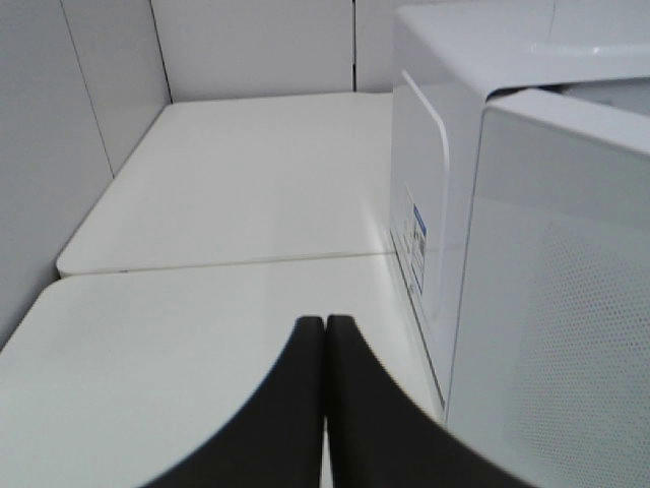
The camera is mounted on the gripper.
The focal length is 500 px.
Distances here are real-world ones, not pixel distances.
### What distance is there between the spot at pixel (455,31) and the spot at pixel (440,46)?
around 1.4 inches

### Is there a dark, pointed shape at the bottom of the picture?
Yes, a dark pointed shape rises from the bottom edge.

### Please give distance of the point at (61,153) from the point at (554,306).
around 22.0 inches

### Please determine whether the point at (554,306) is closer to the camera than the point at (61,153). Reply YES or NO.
YES

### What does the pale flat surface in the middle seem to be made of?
Smooth painted metal or plastic

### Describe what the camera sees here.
The view is filled with smooth white and grey panels, with a flat pale surface running away from the camera and boxy white shapes on the right. A dark pointed gripper sticks up from the bottom edge. One of the white shapes has a small blue and white label on its side.

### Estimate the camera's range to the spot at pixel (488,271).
around 10.3 inches

